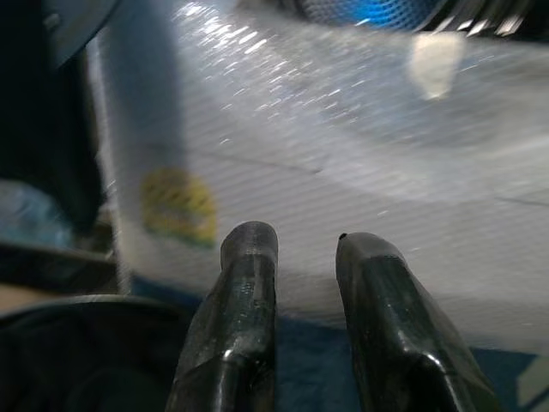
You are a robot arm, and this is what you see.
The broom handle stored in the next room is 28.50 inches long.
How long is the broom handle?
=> 28.50 inches
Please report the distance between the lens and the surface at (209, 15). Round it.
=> 0.27 metres
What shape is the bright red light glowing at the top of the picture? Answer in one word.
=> Blue
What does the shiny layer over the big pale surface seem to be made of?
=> Clear plastic wrap
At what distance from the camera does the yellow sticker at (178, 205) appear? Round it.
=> 0.33 metres
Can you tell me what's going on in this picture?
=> Two dark, shiny gripper fingers point toward a large whitish surface that looks wrapped in clear plastic, with a yellow mark on its left side and dark objects around it.
